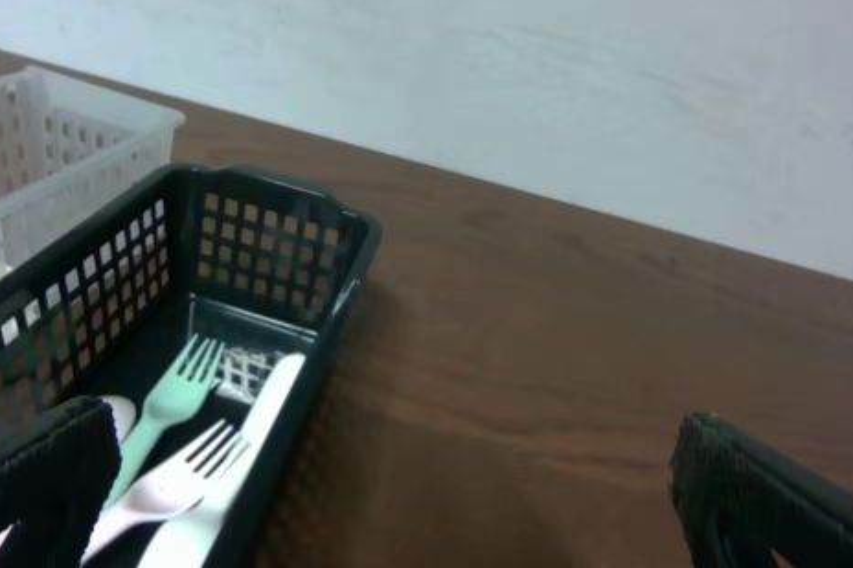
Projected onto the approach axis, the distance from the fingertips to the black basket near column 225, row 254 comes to 25 cm.
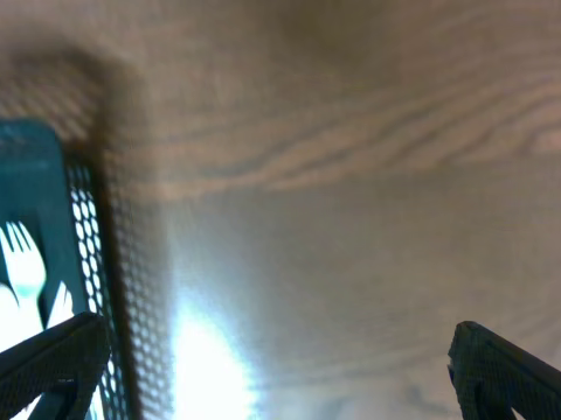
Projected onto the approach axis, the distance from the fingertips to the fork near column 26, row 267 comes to 16 cm.
